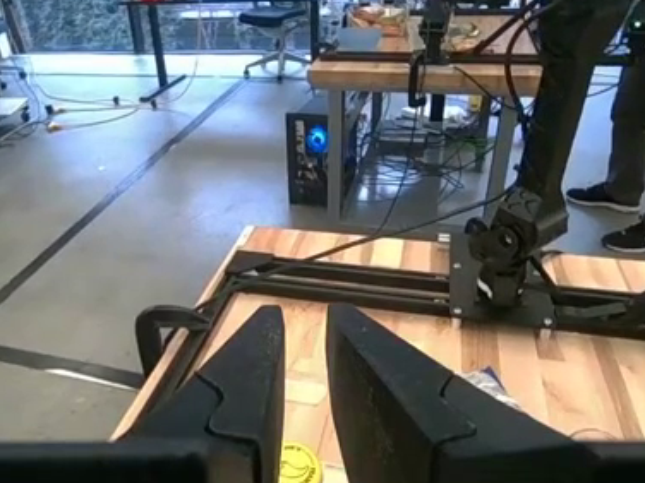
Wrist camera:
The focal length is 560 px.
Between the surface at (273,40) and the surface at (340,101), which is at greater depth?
The surface at (273,40).

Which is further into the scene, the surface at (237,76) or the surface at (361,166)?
The surface at (237,76).

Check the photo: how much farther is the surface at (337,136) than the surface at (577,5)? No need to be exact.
Around 5 feet.

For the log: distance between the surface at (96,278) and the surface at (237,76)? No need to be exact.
Around 11 feet.

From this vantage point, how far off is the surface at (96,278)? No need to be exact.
Around 8 feet.

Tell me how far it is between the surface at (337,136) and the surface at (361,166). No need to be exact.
Around 3 feet.

